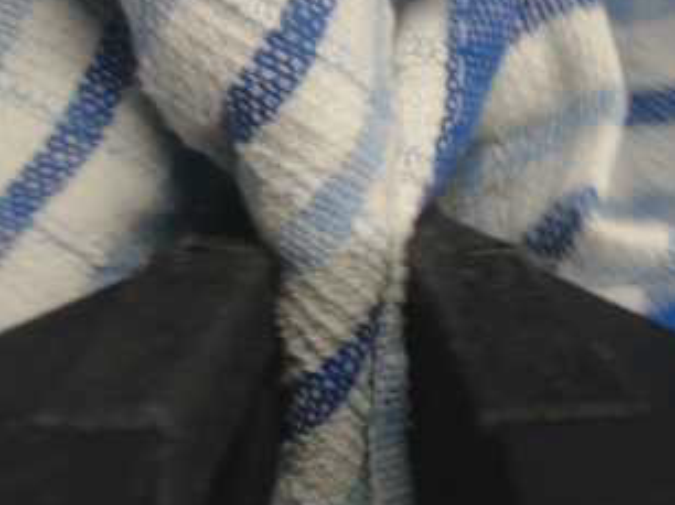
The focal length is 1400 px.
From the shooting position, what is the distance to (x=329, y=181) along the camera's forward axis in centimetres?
13.1

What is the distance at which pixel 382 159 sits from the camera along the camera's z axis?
135 millimetres

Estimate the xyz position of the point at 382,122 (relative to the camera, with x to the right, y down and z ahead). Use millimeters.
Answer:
(4, -13, 135)

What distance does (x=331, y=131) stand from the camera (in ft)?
0.43

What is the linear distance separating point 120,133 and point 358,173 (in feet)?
0.10

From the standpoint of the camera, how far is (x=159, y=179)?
0.15 metres

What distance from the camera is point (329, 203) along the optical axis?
0.433 feet

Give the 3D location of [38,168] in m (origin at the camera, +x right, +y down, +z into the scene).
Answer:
(-0.032, -0.009, 0.150)

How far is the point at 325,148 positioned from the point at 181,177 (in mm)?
27

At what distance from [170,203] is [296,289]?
23 mm

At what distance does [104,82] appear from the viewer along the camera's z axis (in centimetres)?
15.0

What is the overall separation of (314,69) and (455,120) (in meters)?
0.03

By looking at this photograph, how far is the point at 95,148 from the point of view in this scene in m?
0.15

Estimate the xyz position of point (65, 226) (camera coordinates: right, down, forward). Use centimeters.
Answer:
(-2.9, -0.3, 15.0)

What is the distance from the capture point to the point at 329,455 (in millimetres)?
146

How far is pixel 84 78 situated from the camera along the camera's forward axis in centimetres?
15.0

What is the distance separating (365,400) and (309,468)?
0.01 m

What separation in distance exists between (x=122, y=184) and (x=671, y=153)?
6.7 centimetres
